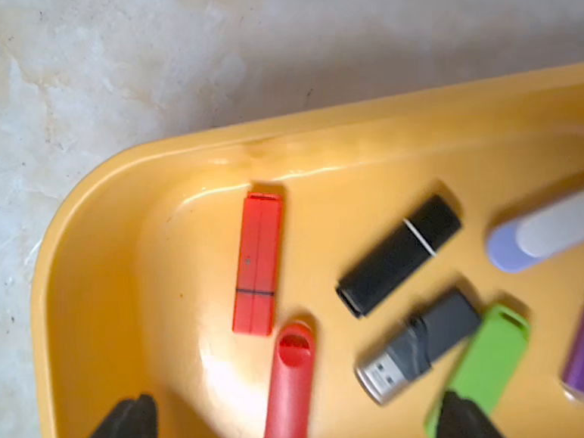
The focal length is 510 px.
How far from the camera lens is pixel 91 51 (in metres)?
0.217

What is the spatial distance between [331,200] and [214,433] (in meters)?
0.104

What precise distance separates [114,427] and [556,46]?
205 millimetres

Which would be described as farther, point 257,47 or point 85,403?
point 257,47

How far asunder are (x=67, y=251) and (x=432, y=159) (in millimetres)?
141

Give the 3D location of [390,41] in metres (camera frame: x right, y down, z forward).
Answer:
(0.041, -0.071, 0.208)

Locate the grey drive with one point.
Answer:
[420,343]

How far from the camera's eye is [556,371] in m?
0.216

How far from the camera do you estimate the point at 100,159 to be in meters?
0.221

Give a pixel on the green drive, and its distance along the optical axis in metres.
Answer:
(490, 355), 0.211 metres

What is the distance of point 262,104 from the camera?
214 mm

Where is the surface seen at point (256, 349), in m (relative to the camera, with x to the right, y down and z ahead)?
(-0.015, 0.049, 0.223)

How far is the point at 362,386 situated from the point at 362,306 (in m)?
0.031

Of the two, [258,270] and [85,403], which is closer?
[85,403]

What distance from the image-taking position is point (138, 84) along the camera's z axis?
0.711ft

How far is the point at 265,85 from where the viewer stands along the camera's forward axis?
0.700ft

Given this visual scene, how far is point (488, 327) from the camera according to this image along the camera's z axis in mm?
210

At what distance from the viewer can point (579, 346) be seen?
0.691ft

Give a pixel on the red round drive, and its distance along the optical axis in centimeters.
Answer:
(290, 363), 21.6 centimeters

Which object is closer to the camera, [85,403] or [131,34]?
[85,403]
